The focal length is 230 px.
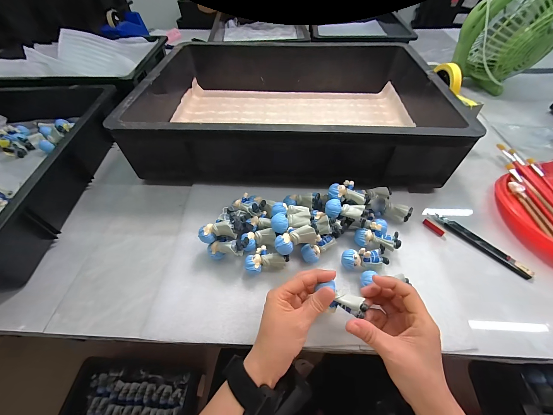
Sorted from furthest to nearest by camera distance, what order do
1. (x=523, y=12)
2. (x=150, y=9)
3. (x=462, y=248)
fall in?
(x=150, y=9) > (x=523, y=12) > (x=462, y=248)

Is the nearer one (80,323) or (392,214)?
(80,323)

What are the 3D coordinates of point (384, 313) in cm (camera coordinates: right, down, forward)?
(13.2, 13.0, 28.7)

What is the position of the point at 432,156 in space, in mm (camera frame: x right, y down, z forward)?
(262, -85, 393)

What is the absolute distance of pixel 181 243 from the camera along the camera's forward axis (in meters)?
0.376

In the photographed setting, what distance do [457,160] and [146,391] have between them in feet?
3.617

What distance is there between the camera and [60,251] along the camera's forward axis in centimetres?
37.5

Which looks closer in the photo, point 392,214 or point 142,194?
point 392,214

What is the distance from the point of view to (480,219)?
40.0cm

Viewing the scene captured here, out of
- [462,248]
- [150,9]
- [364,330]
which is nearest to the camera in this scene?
[364,330]

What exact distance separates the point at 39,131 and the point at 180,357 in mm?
799

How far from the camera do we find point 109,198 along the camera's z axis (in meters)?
0.447

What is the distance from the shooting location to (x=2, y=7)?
70.4 centimetres

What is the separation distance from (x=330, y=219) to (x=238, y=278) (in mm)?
159

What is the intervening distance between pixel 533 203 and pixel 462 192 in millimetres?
104

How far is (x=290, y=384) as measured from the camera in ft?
0.872

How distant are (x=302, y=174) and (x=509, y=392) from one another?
502mm

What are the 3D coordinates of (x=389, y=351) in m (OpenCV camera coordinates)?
(0.113, 0.144, 0.235)

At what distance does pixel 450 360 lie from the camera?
19.62 inches

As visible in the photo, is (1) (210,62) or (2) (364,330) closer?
(2) (364,330)

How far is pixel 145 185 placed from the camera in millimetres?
462

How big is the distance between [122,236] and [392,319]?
0.421 m

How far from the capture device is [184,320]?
30.1 centimetres
